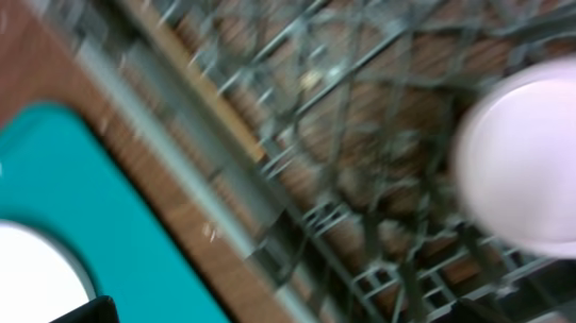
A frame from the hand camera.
The distance from the camera to the pink bowl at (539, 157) is 173 mm.
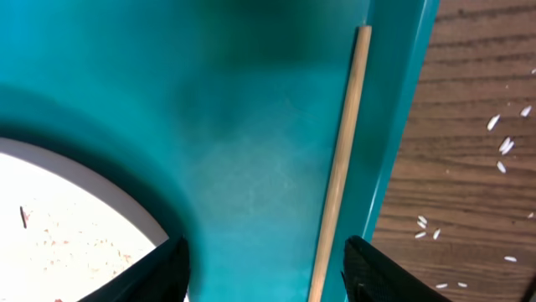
The distance from the camera to the wooden stick is 114 mm.
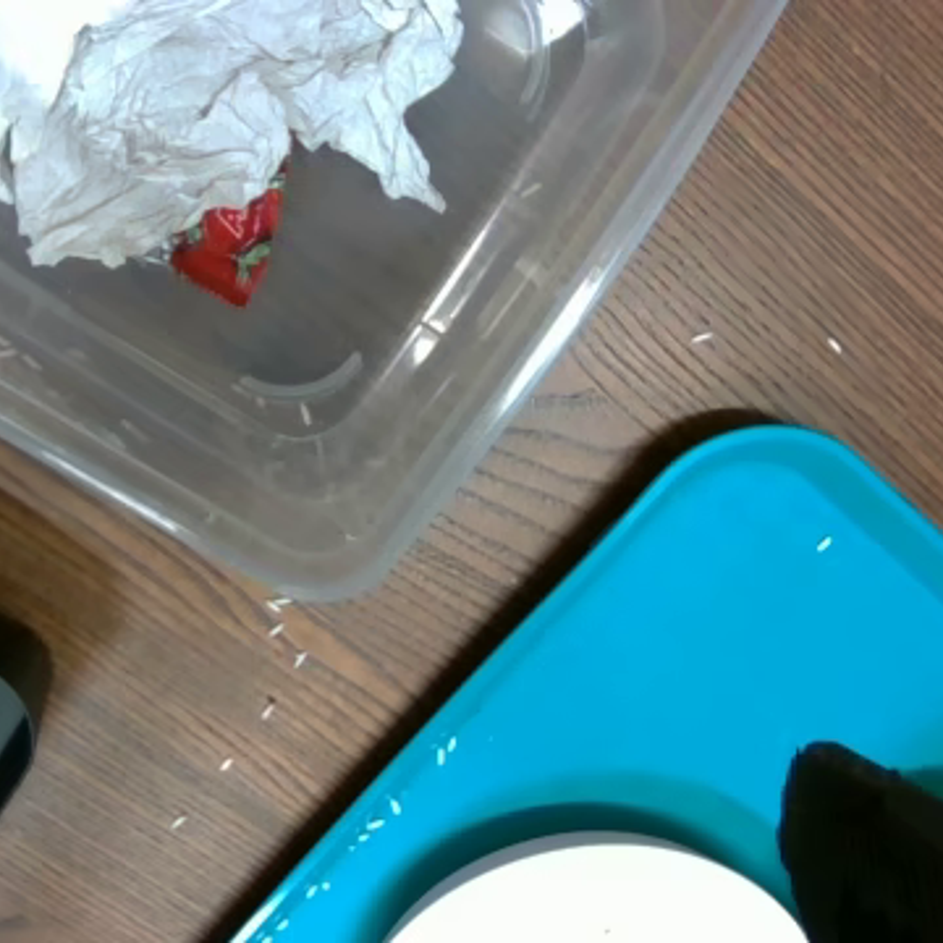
The distance from the camera to the red wrapper is 243 mm.
